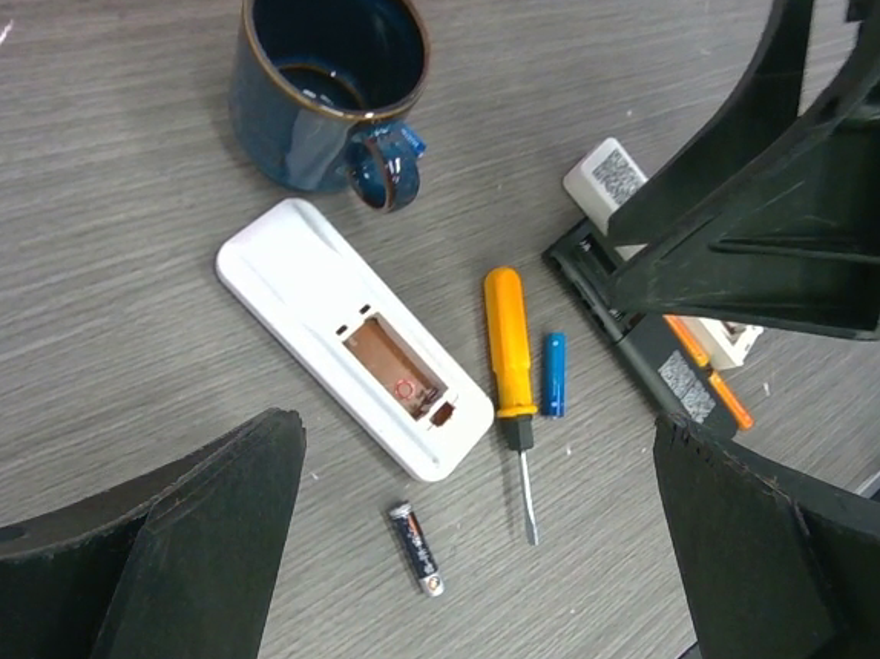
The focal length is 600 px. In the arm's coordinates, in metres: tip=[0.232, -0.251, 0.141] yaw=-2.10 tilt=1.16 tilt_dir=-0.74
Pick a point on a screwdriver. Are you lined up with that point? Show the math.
Screwdriver: pixel (502, 285)
Going straight down, the gripper lands at: (351, 457)
Error right in the picture ≈ 0.065 m
Error up in the picture ≈ 0.083 m
Picture right, in the arm's axes = (cos(yaw), sin(yaw)) = (cos(-2.10), sin(-2.10)) = (-0.505, -0.863)
Picture up, in the arm's axes = (-sin(yaw), cos(yaw)) = (0.863, -0.505)
Move = error right · picture right + error up · picture up = 0.065 · (-0.505, -0.863) + 0.083 · (0.863, -0.505) = (0.039, -0.098) m
Goal = tip + move = (0.232, -0.251) + (0.039, -0.098) = (0.271, -0.349) m
Distance to move = √(0.039² + (-0.098)²) = 0.105 m
Lined up (within 0.02 m)? 0.105 ≥ 0.02, so no
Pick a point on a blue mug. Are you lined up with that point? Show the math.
Blue mug: pixel (331, 55)
Going straight down, the gripper lands at: (351, 457)
Error right in the picture ≈ -0.027 m
Error up in the picture ≈ 0.163 m
Picture right, in the arm's axes = (cos(yaw), sin(yaw)) = (cos(-2.10), sin(-2.10)) = (-0.505, -0.863)
Picture up, in the arm's axes = (-sin(yaw), cos(yaw)) = (0.863, -0.505)
Move = error right · picture right + error up · picture up = -0.027 · (-0.505, -0.863) + 0.163 · (0.863, -0.505) = (0.154, -0.059) m
Goal = tip + move = (0.232, -0.251) + (0.154, -0.059) = (0.386, -0.310) m
Distance to move = √(0.154² + (-0.059)²) = 0.165 m
Lined up (within 0.02 m)? 0.165 ≥ 0.02, so no
